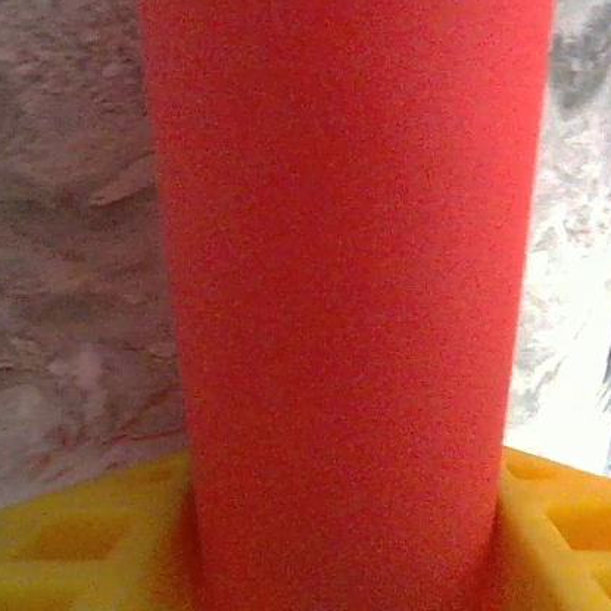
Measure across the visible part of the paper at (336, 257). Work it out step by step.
Actual size ≈ 3.5 cm
Edges: (168, 257), (523, 257)
Size in pixels = 523 - 168 = 355 px
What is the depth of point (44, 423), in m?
0.109
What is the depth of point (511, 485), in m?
0.074
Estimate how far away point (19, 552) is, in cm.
6.1
